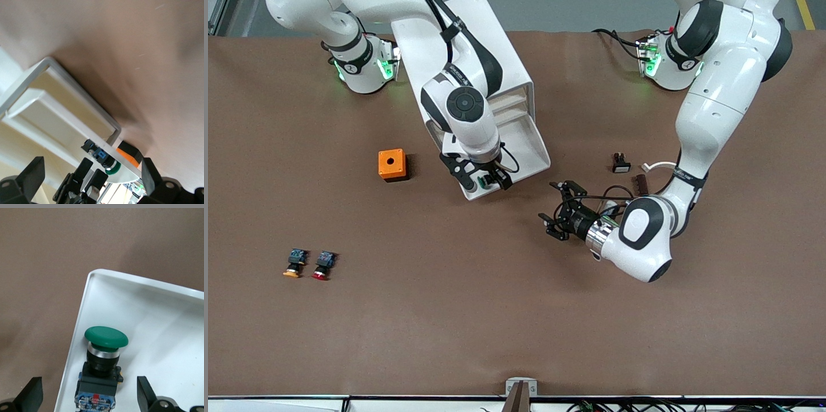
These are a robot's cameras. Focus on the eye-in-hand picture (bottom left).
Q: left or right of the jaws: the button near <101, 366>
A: Right.
